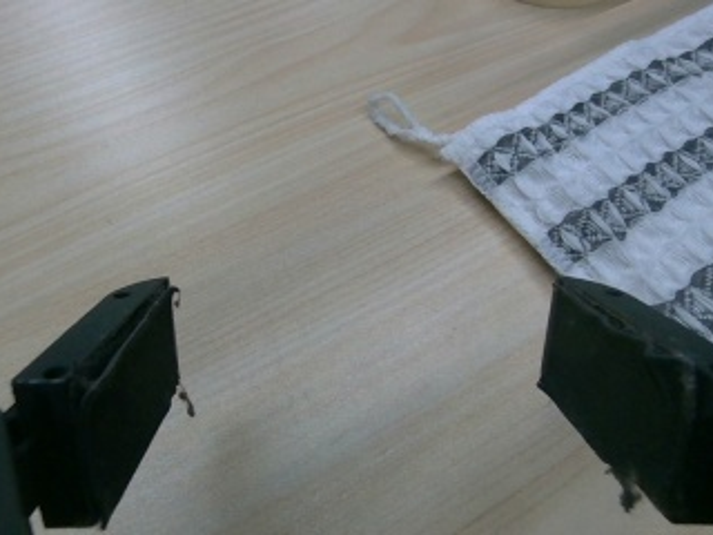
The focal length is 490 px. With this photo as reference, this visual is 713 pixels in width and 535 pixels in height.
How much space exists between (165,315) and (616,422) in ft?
0.258

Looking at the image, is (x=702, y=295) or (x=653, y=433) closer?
(x=653, y=433)

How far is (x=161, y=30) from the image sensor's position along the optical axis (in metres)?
0.210

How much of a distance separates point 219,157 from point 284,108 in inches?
1.34

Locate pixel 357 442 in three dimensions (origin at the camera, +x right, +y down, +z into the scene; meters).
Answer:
(0.000, 0.043, 0.118)

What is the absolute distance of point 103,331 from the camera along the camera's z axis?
0.072m

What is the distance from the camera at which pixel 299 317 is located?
0.445 feet

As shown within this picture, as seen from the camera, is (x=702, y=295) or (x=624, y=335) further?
(x=702, y=295)

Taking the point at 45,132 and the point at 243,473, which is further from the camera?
the point at 45,132

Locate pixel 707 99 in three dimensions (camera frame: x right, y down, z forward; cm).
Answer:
(13.5, -6.5, 19.5)

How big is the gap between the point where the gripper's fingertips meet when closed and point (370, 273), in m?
0.032

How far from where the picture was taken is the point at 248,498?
0.360 feet

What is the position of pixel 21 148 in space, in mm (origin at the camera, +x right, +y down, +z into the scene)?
(-122, -44, 167)

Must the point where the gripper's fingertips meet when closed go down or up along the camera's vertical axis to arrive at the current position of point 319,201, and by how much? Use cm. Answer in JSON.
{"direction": "up", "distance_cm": 2.9}

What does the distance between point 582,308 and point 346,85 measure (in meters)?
0.140

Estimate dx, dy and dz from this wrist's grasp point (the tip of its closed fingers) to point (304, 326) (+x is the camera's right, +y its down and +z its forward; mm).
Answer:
(-16, 9, 20)

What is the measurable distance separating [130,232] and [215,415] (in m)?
0.067

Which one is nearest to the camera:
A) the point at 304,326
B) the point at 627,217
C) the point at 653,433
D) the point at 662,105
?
the point at 653,433

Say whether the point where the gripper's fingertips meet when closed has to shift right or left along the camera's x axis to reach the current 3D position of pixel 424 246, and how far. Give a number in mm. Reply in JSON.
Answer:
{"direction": "right", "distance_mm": 19}

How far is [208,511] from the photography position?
0.108 meters

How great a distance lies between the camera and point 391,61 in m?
0.202

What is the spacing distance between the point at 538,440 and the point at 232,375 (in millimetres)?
78

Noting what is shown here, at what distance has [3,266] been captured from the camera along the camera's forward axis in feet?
0.458

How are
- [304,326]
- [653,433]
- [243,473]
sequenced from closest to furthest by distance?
[653,433], [243,473], [304,326]

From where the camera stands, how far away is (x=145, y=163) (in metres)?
0.165

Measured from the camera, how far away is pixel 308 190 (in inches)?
6.36
